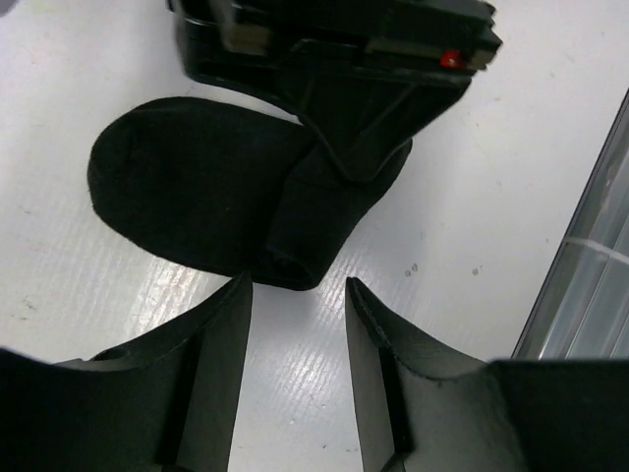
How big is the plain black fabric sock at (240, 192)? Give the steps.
Actual size ~ 14.3 cm
Edges: (91, 160), (359, 218)
Apparent size = sqrt((359 - 91)**2 + (218 - 160)**2) = 274 px
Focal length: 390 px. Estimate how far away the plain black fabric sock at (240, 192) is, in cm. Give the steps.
Distance = focal length * actual size / apparent size = 390 * 14.3 / 274 = 20.4 cm
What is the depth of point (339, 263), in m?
0.22
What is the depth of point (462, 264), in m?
0.23
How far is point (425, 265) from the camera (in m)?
0.23
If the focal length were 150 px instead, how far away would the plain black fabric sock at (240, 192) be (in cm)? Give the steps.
Distance = focal length * actual size / apparent size = 150 * 14.3 / 274 = 7.8 cm
